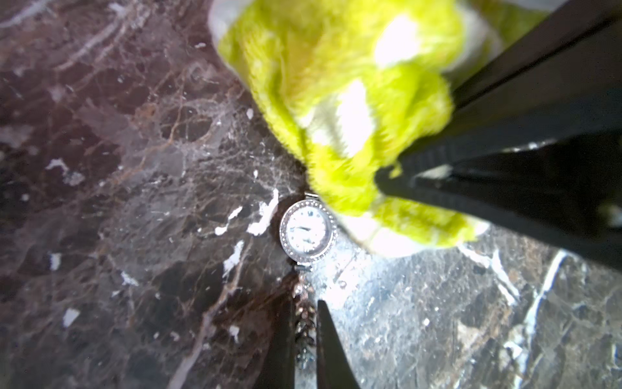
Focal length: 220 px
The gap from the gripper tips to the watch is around 3.3cm.
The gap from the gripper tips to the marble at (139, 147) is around 9.5cm.
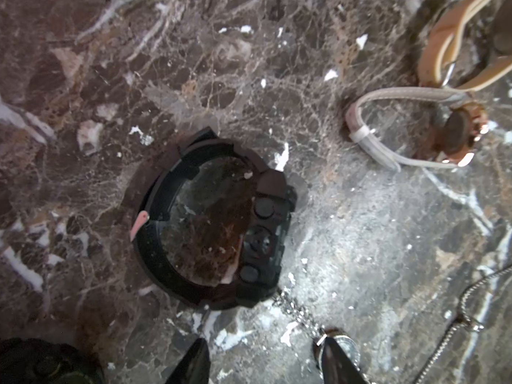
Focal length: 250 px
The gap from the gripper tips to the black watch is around 7.8cm.
